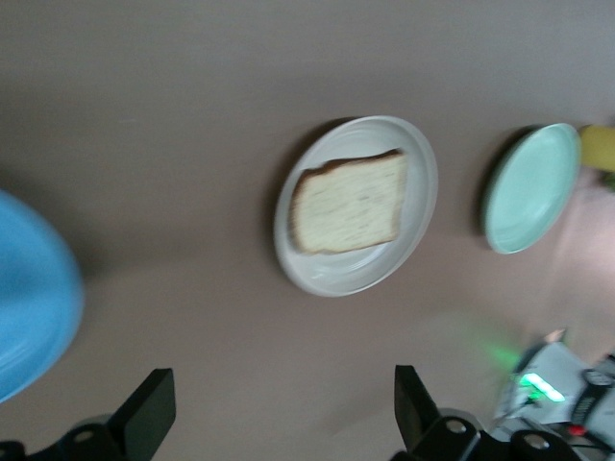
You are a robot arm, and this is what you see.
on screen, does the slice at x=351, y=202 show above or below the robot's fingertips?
The slice at x=351, y=202 appears above the robot's fingertips in the shot.
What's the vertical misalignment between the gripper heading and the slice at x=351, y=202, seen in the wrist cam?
7.6 centimetres up.
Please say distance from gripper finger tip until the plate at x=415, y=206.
About 32.3 centimetres from the plate at x=415, y=206.
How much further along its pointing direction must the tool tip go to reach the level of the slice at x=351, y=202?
Approx. 23.2 centimetres.
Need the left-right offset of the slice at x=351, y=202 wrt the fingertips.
Just about 5.2 centimetres to the right.
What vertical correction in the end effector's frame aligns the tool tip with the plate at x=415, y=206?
It's 7.2 centimetres up in the gripper's frame.
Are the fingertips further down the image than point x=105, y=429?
No.
